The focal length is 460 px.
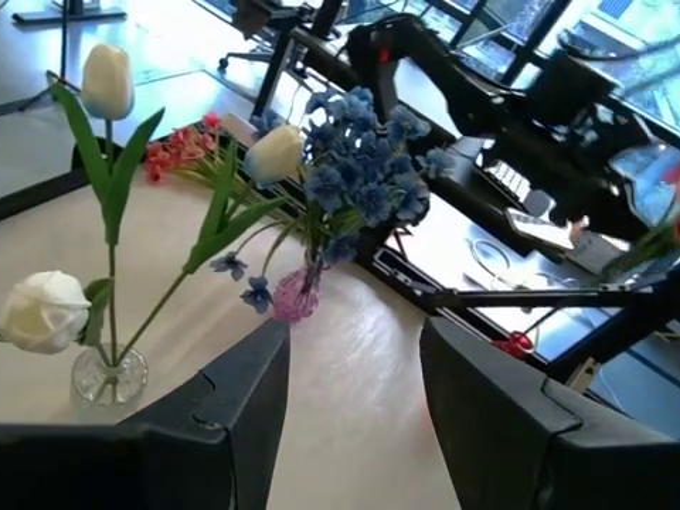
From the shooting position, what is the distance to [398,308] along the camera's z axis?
736 millimetres

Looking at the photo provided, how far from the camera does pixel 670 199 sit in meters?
0.47

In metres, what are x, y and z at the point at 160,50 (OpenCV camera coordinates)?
(-1.081, -1.234, 2.675)

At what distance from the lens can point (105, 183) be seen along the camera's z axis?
301 millimetres

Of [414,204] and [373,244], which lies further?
[373,244]

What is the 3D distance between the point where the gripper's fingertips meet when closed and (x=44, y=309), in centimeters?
12.2

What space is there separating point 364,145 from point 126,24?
2.97 meters

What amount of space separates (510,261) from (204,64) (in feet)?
8.09

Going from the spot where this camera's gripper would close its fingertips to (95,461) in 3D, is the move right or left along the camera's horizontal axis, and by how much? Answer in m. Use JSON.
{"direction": "left", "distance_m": 0.019}

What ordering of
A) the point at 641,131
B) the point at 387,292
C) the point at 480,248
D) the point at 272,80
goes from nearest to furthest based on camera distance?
the point at 641,131 < the point at 387,292 < the point at 480,248 < the point at 272,80

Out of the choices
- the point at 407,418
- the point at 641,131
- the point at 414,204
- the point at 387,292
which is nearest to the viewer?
the point at 414,204

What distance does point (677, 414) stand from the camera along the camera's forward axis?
227.9cm

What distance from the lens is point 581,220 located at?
1.614ft

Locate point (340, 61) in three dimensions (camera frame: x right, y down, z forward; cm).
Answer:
(-0.1, -41.9, 99.9)

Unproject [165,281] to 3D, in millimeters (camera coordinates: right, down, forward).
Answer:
(-225, 34, 570)

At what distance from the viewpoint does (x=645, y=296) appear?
0.61m

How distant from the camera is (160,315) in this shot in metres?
0.54

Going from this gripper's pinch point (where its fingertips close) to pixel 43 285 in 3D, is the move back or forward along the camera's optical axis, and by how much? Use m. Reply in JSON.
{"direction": "forward", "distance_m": 0.058}

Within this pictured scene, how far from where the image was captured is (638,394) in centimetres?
226.4

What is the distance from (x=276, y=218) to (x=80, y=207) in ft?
0.97

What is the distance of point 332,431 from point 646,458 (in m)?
0.53

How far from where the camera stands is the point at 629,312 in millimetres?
633

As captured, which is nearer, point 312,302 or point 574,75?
point 574,75

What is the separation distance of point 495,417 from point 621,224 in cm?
50.3

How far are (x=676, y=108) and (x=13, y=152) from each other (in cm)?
331.6

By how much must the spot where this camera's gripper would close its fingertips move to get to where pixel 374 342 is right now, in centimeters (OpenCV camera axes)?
(4.7, 10.5, 55.3)
